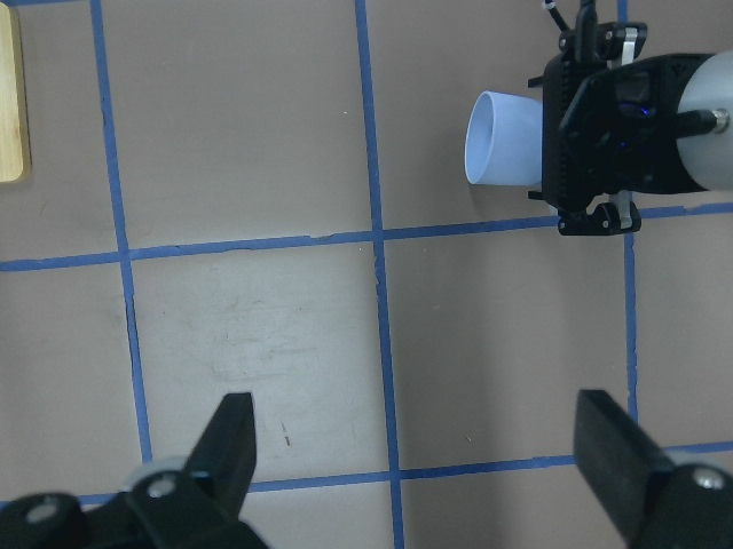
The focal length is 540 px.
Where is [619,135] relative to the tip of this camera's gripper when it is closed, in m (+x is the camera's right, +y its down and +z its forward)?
(0.118, -0.111, 0.125)

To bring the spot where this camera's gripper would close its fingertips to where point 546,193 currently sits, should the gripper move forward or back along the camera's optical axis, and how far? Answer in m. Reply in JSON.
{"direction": "forward", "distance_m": 0.192}

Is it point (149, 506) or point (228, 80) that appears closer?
point (149, 506)

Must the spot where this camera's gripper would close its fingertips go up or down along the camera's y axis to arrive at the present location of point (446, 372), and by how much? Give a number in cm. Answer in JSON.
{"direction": "down", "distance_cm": 5.8}

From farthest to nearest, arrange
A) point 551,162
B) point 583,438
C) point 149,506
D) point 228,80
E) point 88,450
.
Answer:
point 88,450
point 228,80
point 551,162
point 583,438
point 149,506

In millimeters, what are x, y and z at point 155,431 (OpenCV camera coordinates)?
(-214, 155, 520)

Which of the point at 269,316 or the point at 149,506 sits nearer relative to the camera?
the point at 149,506

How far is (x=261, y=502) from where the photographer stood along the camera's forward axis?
1.738ft

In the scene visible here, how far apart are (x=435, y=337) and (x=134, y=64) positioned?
0.376m

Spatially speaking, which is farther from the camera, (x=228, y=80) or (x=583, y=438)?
(x=228, y=80)

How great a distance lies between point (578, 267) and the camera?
1.680 ft

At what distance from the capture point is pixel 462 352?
1.700 ft

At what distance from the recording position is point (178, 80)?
19.19 inches

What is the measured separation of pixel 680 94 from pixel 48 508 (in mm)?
311

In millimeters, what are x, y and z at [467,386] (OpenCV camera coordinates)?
(90, 111, 522)

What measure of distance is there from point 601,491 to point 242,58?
0.470m

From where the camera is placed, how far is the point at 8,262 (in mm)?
500

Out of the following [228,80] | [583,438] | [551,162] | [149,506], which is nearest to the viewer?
[149,506]

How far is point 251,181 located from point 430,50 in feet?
0.666

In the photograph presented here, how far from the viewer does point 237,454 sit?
12.7cm

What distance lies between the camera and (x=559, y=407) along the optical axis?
52.6 cm

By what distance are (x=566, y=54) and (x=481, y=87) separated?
0.148 meters

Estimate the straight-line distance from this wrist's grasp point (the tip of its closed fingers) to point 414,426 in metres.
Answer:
0.383

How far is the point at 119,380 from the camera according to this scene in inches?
20.24

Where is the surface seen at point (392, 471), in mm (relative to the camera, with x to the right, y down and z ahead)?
(16, 197, 528)

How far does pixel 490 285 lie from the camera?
512 mm

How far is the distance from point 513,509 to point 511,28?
0.464m
